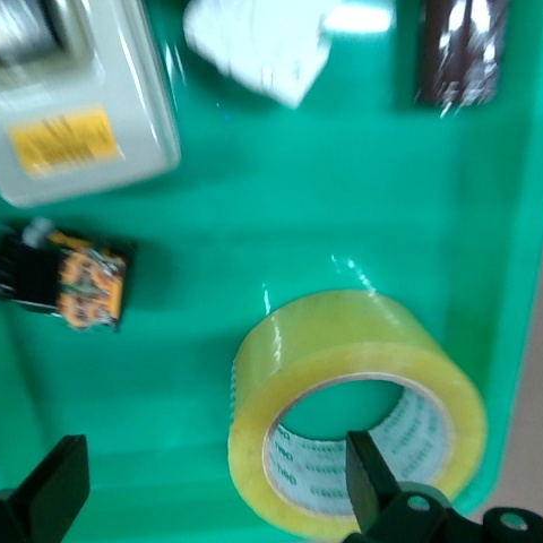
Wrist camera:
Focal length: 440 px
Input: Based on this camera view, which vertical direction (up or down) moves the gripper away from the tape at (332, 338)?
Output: down
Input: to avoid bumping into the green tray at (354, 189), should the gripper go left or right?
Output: left
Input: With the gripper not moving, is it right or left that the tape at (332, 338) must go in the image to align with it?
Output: left
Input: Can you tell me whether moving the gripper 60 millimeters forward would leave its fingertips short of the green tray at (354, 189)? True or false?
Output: false
